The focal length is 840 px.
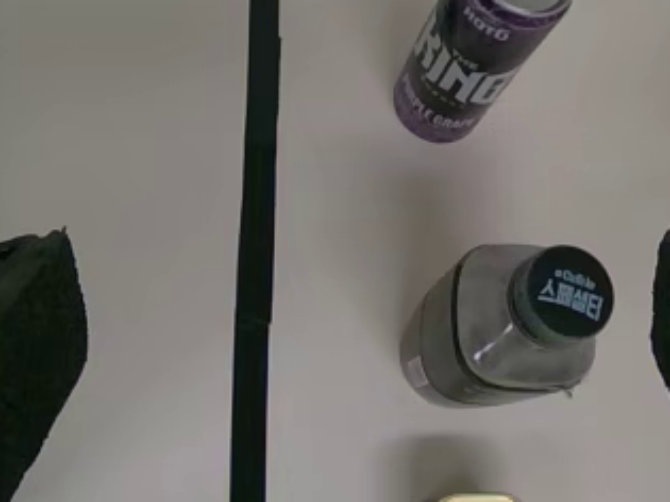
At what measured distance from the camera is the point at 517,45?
397 mm

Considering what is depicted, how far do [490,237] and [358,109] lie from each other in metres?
0.11

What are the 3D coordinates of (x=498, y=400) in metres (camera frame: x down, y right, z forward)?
(0.071, 0.078, 0.395)

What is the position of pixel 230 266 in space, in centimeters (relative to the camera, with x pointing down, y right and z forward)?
(0.8, -5.6, 47.5)

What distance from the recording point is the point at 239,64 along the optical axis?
1.669 feet

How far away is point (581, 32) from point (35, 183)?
362mm

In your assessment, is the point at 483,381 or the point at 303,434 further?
the point at 303,434

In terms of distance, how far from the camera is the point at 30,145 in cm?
47.5

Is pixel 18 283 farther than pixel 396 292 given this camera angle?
No

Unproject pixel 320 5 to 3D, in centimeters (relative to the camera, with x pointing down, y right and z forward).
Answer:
(-15.7, -0.9, 52.9)

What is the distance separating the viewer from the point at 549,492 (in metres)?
0.47

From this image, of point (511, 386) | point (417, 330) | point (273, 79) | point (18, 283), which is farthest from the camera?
point (273, 79)

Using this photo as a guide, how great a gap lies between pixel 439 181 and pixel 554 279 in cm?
19.2

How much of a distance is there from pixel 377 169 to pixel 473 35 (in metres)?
0.13

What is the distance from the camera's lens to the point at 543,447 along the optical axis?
0.48m

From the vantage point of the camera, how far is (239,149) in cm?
49.4

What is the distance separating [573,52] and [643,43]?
58mm

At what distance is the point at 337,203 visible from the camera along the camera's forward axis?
49.5 centimetres

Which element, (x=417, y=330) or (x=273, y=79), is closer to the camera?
(x=417, y=330)

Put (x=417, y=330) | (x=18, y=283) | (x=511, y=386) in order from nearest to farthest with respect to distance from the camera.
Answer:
(x=18, y=283), (x=511, y=386), (x=417, y=330)

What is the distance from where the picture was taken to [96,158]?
47.9 cm

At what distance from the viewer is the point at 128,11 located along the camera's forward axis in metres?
0.51

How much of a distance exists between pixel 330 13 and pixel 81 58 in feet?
0.50
